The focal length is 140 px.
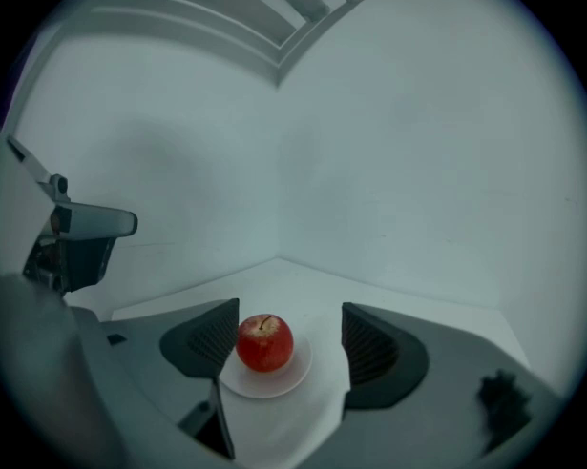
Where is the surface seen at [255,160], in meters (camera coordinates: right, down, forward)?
(-0.147, -0.286, 0.508)

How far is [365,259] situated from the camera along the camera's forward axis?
0.405 m

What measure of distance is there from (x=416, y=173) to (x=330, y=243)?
12.67 inches

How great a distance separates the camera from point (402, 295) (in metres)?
0.328

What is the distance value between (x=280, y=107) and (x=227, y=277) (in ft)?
2.419

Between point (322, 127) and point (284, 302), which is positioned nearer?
point (284, 302)

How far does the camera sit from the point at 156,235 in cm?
30.2

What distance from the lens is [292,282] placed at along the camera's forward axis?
43.3 centimetres

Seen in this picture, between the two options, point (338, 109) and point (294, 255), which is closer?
point (338, 109)

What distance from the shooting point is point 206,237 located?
0.417m

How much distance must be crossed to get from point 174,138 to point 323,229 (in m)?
0.544

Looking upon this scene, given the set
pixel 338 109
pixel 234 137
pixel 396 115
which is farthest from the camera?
pixel 234 137

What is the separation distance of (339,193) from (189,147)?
479 millimetres

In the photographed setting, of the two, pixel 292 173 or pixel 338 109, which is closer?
pixel 338 109

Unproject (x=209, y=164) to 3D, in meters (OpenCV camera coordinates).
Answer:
(-0.264, -0.220, 0.387)

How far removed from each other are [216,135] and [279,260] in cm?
52.7

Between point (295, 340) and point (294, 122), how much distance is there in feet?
2.244

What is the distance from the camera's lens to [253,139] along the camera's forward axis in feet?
1.588

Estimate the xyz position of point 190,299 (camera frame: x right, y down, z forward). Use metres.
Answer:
(-0.272, 0.176, 0.316)

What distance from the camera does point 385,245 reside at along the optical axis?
1.188 feet

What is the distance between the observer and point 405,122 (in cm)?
26.3

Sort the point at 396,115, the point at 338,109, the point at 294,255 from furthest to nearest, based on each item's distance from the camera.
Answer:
1. the point at 294,255
2. the point at 338,109
3. the point at 396,115

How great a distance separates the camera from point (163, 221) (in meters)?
0.315
